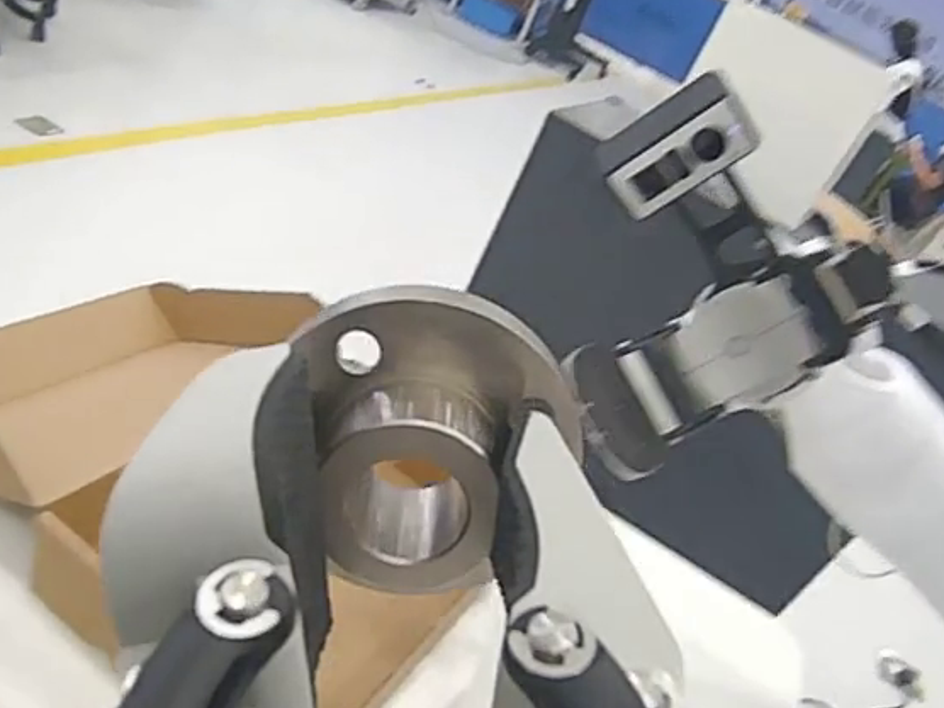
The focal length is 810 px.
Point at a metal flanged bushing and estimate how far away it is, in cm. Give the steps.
Location: (420, 379)
Edges: (424, 289), (468, 585)
Apparent span = sqrt((468 - 424)^2 + (585 - 289)^2) = 299 px
Actual span ≈ 5.1 cm
Depth = focal length * actual span / apparent span = 810 * 5.1 / 299 = 13.8 cm
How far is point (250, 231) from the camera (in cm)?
260.9
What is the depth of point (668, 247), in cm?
118.1
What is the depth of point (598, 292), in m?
1.265
